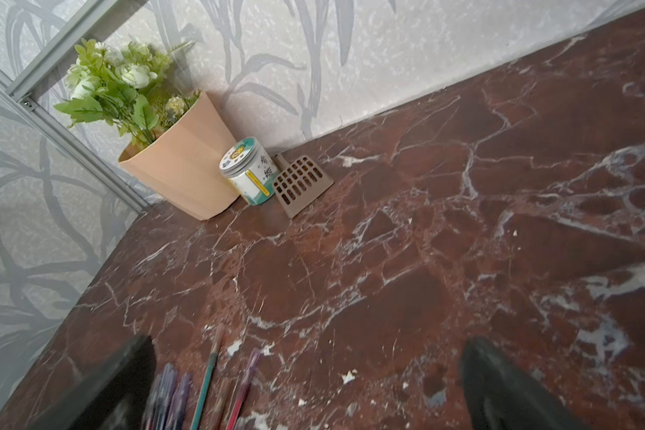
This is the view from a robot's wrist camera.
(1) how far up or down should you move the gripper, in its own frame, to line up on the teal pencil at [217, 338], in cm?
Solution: Down: 26.1 centimetres
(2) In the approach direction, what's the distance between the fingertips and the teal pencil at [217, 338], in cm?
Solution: About 19.8 centimetres
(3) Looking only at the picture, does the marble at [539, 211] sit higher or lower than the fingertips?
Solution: Higher
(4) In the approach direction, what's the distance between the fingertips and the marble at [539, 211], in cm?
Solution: About 18.3 centimetres
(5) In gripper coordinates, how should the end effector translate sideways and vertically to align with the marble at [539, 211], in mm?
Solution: Right: 215 millimetres, then down: 74 millimetres
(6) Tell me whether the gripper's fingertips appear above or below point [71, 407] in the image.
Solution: Above
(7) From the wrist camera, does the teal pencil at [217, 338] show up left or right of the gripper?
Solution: Left
